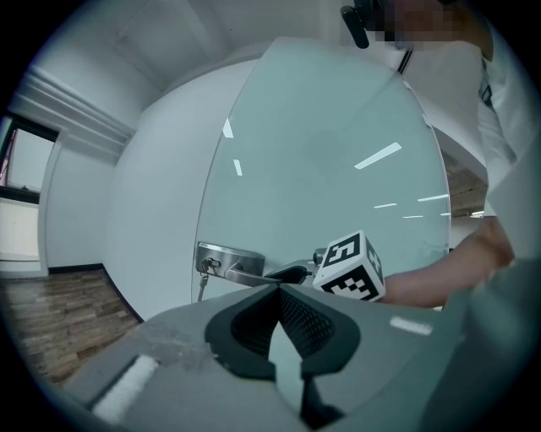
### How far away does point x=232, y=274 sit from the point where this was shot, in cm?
about 22.7 cm

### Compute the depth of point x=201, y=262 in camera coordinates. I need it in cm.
about 25.9 cm

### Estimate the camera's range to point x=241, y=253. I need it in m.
about 0.270 m

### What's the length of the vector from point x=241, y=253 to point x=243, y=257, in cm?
about 1.0 cm

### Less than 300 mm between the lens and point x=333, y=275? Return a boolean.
true

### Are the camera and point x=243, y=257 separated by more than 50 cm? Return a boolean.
false

